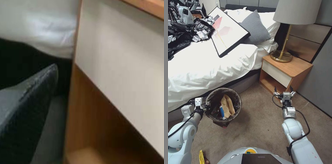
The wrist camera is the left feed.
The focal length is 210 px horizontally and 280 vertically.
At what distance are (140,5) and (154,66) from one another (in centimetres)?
7.4

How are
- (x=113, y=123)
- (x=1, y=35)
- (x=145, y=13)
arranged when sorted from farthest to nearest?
(x=113, y=123), (x=1, y=35), (x=145, y=13)

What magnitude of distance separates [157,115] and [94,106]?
32.2cm

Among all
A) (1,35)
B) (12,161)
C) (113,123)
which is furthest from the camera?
(113,123)

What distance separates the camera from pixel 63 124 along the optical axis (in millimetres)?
674

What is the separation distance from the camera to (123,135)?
0.710 metres

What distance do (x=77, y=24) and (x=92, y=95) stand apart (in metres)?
0.160

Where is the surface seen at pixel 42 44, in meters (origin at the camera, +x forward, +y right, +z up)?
(0.530, -0.088, 0.066)

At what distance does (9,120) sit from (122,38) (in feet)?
1.055

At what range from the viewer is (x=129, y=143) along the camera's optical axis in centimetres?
69.5

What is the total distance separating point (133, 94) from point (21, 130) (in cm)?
29.9

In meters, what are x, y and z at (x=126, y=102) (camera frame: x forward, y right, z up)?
(0.388, 0.082, -0.028)

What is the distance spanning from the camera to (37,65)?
562 mm

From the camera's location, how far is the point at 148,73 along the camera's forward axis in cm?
32.9

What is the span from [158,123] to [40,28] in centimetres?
32.0

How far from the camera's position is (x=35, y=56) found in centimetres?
54.8

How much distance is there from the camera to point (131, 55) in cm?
36.4

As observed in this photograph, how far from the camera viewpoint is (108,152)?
0.655 metres

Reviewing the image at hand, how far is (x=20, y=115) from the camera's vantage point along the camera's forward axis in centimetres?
9.1

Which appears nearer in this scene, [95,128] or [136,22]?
[136,22]

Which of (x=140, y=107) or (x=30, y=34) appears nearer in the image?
(x=140, y=107)

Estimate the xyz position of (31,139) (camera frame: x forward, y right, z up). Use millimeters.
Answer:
(99, -21, -18)

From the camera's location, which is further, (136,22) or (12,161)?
(136,22)
